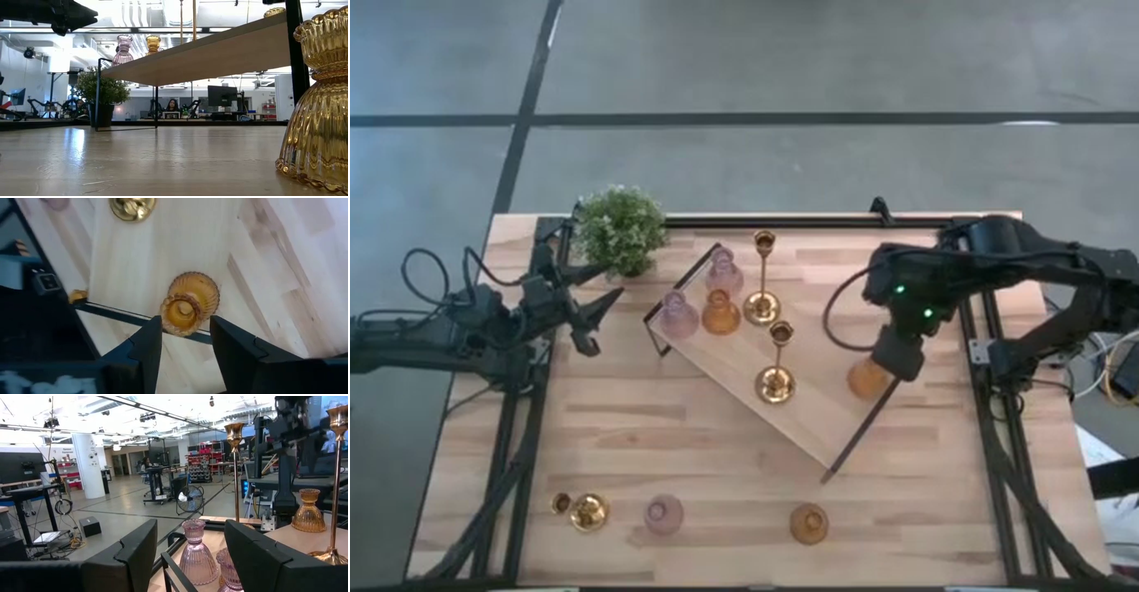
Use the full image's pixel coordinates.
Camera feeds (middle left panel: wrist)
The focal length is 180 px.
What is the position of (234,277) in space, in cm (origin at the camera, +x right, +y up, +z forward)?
(12.3, 3.6, 36.1)

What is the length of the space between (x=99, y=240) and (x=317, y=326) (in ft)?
1.37

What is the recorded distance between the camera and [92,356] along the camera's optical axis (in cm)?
47.8

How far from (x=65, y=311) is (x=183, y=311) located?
437 mm

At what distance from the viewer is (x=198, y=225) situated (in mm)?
223

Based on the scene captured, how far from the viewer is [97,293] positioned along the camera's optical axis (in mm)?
273

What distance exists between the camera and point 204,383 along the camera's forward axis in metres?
0.41

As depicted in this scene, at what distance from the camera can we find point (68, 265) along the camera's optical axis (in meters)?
0.45

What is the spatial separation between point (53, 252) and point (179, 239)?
393 millimetres

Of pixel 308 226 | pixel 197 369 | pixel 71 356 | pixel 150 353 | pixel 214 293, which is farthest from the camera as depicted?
pixel 71 356

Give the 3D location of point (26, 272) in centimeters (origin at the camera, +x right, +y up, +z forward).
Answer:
(-40.6, 6.2, 48.5)

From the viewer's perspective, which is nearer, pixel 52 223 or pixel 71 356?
pixel 52 223

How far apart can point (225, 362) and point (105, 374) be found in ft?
0.22

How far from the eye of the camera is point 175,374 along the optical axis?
429mm

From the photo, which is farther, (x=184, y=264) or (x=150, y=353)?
(x=184, y=264)

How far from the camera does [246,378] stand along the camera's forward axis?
0.221 ft

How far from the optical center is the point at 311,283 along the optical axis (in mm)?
330
